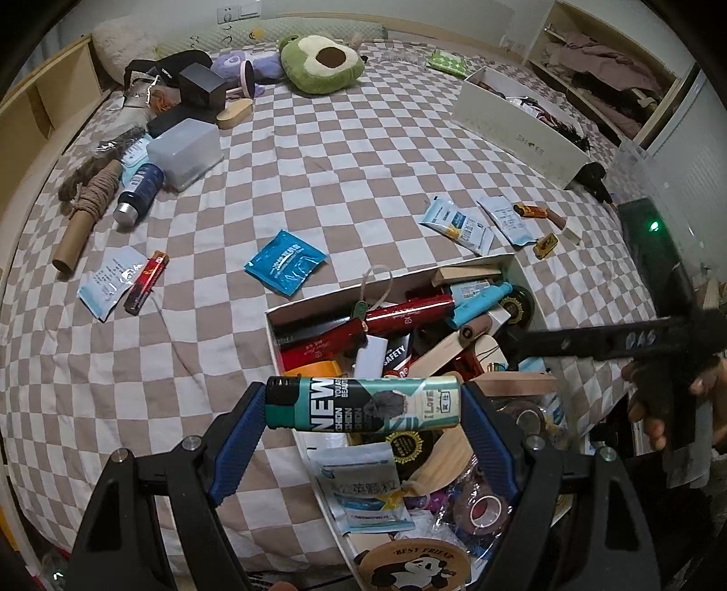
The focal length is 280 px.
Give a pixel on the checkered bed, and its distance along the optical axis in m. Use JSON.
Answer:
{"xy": [340, 172], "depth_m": 0.367}

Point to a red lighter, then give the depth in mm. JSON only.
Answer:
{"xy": [147, 282], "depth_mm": 248}

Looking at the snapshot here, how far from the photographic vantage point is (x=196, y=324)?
249 millimetres

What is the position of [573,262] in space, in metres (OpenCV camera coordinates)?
(0.364, -0.085, 0.370)

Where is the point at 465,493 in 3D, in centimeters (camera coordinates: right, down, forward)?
(8.7, 15.0, 18.2)

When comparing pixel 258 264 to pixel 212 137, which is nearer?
pixel 258 264

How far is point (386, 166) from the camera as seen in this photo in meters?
0.387

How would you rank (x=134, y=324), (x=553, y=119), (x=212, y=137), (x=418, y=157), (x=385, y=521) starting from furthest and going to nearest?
(x=553, y=119) → (x=418, y=157) → (x=212, y=137) → (x=134, y=324) → (x=385, y=521)

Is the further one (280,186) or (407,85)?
(407,85)

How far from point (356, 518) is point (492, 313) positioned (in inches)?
9.00

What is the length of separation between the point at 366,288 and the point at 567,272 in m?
0.353

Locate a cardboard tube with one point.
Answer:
[84,218]

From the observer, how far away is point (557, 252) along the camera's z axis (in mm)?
372

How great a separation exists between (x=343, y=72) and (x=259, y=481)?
2.262 ft

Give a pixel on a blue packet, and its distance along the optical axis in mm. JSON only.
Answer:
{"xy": [286, 261], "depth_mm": 282}

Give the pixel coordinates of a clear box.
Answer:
[186,152]

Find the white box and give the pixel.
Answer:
(273, 335)

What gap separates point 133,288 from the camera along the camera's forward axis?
240mm

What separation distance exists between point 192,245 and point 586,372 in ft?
1.789

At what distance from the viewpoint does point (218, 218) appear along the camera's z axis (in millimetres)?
311

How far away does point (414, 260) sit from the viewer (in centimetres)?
31.9

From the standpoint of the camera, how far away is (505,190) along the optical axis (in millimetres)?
412

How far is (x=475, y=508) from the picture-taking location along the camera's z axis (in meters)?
0.172
